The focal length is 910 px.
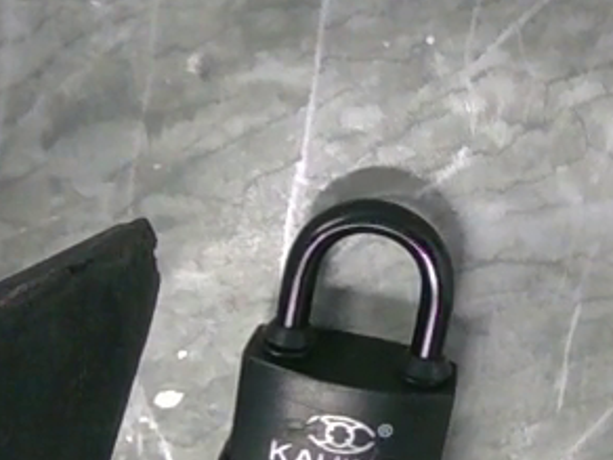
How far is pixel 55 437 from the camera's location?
0.403 ft

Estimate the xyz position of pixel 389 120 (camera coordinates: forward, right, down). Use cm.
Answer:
(21.8, 2.0, -2.6)

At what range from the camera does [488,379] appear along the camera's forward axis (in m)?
0.241

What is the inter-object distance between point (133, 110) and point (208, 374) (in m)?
0.075

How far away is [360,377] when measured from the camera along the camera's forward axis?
8.84 inches

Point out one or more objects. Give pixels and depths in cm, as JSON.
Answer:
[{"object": "black padlock", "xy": [349, 410], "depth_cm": 22.2}]

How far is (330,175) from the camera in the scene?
22.6 cm

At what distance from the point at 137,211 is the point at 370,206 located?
6.3 cm

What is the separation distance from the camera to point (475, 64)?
0.207m

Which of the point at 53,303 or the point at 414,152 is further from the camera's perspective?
the point at 414,152

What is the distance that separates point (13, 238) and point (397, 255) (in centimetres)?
10.0

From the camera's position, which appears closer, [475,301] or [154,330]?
[475,301]

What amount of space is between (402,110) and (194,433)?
0.366ft

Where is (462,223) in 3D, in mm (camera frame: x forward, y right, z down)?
(224, 39, -2)

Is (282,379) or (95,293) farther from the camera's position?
(282,379)

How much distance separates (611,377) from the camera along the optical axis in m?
0.233

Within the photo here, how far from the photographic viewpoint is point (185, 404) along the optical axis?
0.263m

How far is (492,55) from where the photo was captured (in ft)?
0.675
